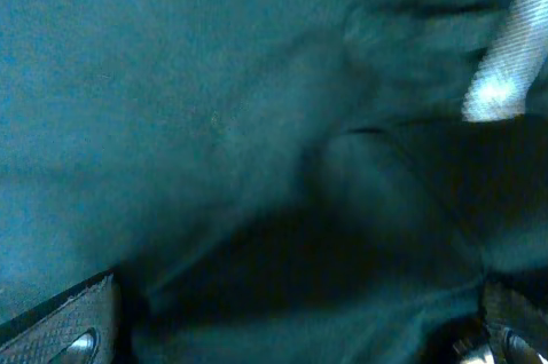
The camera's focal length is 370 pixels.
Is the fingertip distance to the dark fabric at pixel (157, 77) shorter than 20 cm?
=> yep
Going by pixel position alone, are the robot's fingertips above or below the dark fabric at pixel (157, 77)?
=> below
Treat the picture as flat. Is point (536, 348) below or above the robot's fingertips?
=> below
